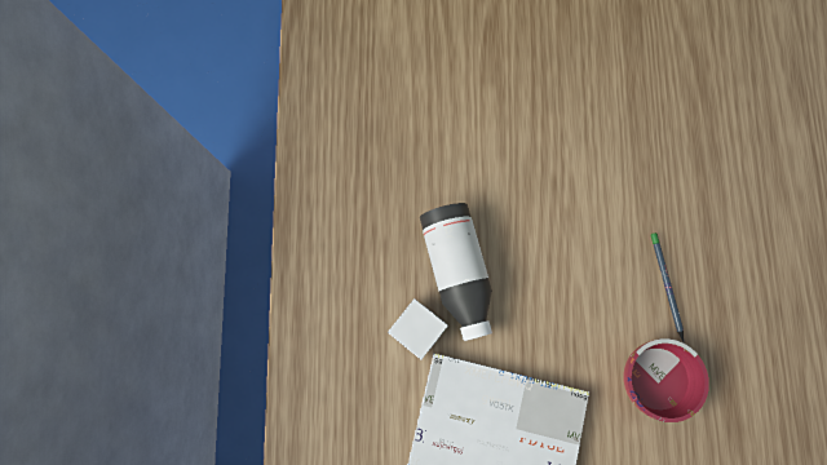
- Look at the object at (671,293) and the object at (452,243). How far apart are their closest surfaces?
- 18.9 cm
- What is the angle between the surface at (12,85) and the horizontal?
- 90 degrees
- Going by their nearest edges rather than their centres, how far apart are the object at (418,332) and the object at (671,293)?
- 24.0 cm
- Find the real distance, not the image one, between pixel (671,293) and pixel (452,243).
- 24.5 cm
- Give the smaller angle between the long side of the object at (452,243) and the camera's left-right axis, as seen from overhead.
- 76 degrees
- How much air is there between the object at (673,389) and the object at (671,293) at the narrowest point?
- 1.1 cm
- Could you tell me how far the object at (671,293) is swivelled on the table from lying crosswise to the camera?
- 79 degrees
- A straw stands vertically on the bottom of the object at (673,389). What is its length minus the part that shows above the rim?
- 2.5 cm
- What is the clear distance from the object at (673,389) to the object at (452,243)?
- 14.1 cm
